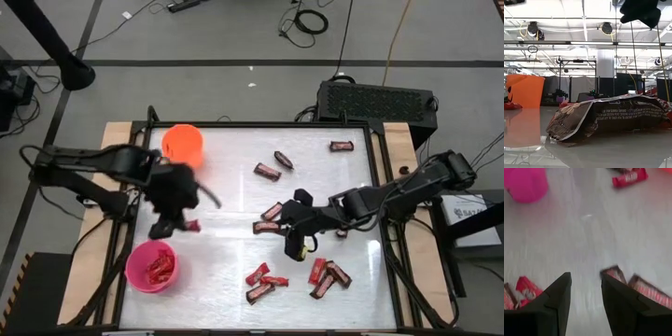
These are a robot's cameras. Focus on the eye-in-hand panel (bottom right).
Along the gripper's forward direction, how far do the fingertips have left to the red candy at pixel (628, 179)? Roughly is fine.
Still 0.33 metres.
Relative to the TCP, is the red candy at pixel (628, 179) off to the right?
Yes
